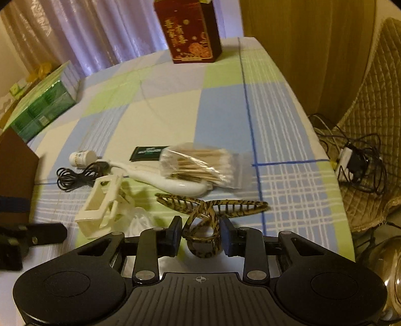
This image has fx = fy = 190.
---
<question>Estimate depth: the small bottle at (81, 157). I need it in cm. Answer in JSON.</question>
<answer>{"answer_cm": 24.3}</answer>
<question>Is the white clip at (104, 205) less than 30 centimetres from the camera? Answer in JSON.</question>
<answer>{"answer": true}</answer>
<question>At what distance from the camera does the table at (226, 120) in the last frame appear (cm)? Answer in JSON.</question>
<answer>{"answer_cm": 25.8}</answer>
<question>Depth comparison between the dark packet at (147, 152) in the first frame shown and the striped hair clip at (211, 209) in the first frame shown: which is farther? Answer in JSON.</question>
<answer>{"answer": "dark packet"}</answer>
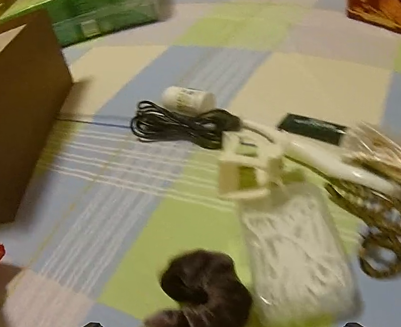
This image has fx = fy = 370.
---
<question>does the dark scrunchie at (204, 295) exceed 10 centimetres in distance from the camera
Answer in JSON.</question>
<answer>{"answer": true}</answer>
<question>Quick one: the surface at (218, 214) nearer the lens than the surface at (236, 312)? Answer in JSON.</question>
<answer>{"answer": false}</answer>
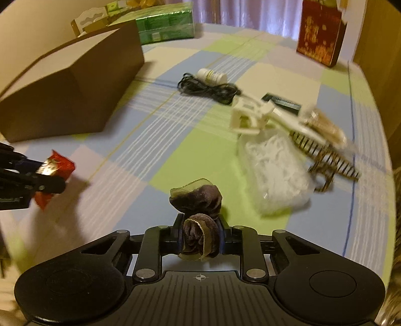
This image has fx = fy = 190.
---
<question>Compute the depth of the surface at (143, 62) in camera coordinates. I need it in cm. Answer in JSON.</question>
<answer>{"answer_cm": 38.6}</answer>
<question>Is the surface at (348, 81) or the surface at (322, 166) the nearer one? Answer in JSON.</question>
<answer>{"answer": "surface at (322, 166)"}</answer>
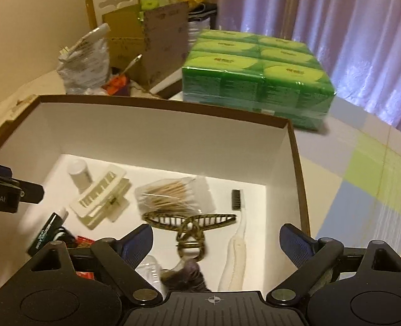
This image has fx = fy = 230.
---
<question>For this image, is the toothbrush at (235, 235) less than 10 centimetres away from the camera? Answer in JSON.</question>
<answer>{"answer": false}</answer>
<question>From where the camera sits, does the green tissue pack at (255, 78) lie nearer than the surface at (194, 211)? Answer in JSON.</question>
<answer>{"answer": false}</answer>
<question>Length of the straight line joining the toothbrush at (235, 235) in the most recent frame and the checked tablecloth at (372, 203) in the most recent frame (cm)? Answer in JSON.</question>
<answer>{"answer_cm": 23.2}</answer>
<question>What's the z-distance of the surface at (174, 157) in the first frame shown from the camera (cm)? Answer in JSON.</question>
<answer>{"answer_cm": 18.9}</answer>
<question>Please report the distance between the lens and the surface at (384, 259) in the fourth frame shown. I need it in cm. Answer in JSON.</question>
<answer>{"answer_cm": 6.5}</answer>
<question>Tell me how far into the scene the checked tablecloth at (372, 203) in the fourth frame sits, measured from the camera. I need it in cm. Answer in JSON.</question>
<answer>{"answer_cm": 29.6}</answer>
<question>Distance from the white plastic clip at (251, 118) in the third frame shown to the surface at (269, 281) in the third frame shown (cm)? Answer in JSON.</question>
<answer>{"answer_cm": 16.2}</answer>
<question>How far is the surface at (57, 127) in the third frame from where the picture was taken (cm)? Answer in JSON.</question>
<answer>{"answer_cm": 25.2}</answer>
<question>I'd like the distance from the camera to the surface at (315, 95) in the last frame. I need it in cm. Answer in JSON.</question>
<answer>{"answer_cm": 34.7}</answer>
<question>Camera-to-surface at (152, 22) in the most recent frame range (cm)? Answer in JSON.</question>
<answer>{"answer_cm": 90.9}</answer>
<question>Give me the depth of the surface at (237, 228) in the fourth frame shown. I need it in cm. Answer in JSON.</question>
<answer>{"answer_cm": 27.5}</answer>
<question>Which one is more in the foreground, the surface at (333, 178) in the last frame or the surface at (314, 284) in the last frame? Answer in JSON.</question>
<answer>{"answer": "surface at (314, 284) in the last frame"}</answer>
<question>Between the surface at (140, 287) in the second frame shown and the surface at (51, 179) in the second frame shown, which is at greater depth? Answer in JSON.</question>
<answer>{"answer": "surface at (51, 179) in the second frame shown"}</answer>
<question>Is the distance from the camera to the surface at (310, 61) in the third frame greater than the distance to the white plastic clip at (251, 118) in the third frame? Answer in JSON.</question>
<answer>{"answer": true}</answer>
